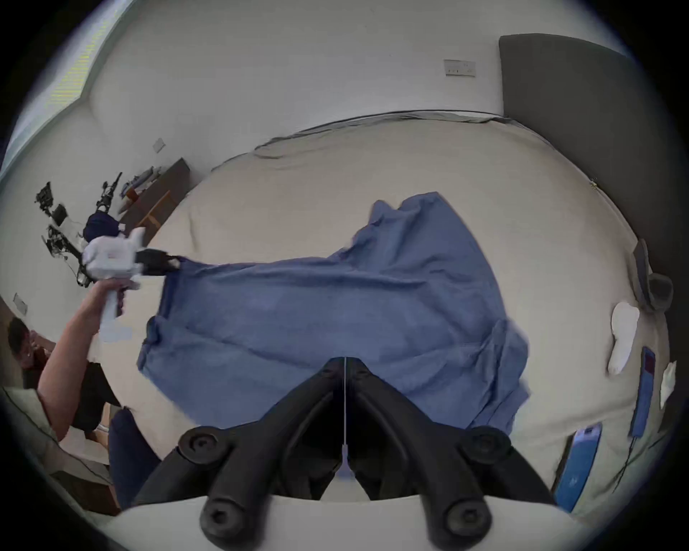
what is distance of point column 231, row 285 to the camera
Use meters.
Around 0.350 meters.
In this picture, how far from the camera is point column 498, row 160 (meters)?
0.392 meters from the camera.
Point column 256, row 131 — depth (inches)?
About 40.0 inches.
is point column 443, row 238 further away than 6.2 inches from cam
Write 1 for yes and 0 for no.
1
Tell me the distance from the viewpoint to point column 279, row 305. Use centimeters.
Around 29.9 centimeters.
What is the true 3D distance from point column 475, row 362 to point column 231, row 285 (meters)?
Roughly 0.404 meters.
